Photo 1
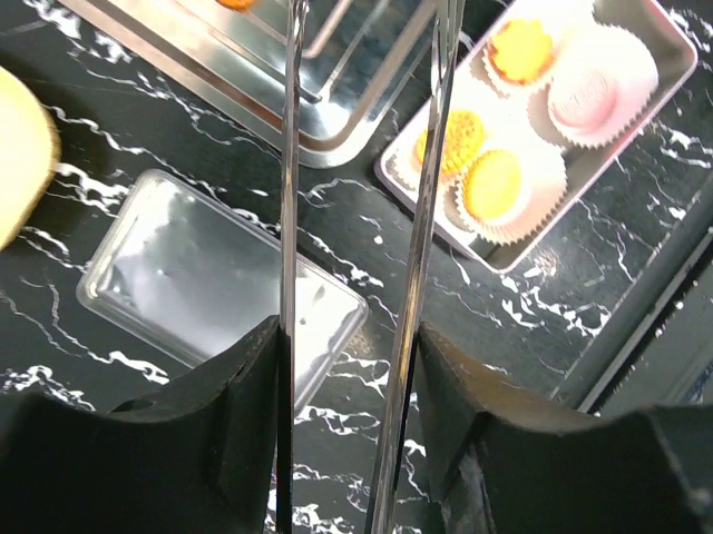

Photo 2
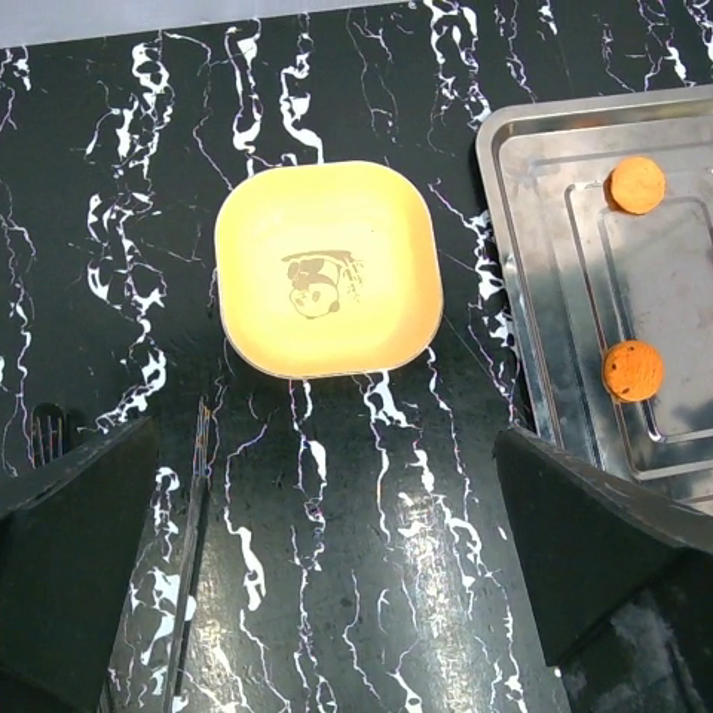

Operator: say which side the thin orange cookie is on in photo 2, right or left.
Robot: right
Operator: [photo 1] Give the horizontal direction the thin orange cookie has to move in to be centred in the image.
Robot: left
